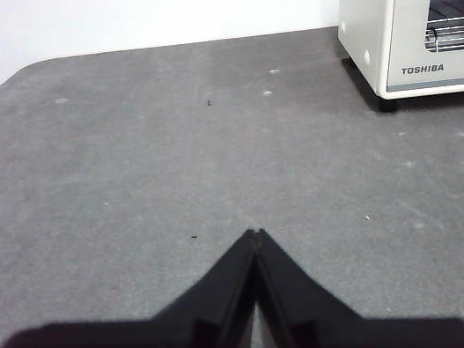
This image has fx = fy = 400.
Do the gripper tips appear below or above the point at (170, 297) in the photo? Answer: above
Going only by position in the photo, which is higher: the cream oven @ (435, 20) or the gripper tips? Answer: the cream oven @ (435, 20)
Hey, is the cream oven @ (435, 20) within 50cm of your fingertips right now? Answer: yep
